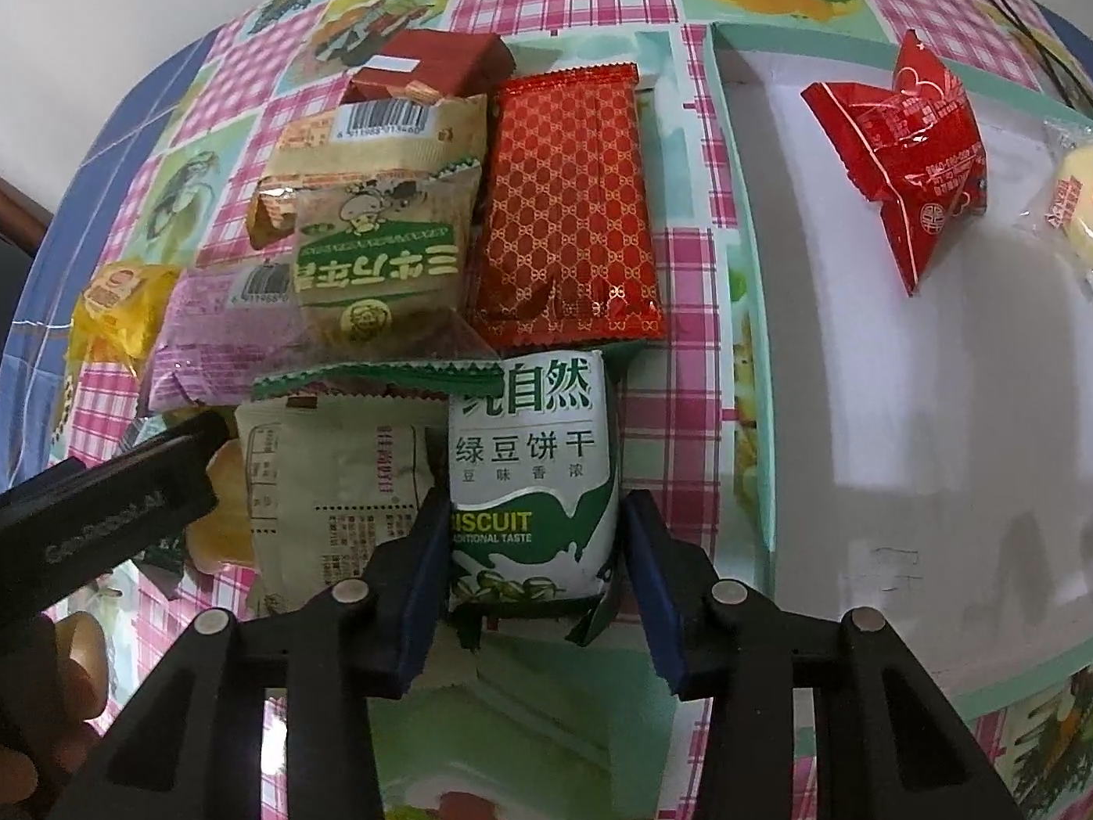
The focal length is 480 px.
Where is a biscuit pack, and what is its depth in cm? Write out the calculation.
Location: (531, 480)
Edge pixels: (532, 355), (536, 602)
Size in pixels = √((536 - 532)² + (602 - 355)²) = 247 px
True size ≈ 6.0 cm
Distance from the camera = focal length · true size / size in pixels = 480 · 6.0 / 247 = 11.7 cm
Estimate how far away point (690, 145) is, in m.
0.159
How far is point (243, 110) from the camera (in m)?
0.244
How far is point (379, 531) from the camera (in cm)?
11.6
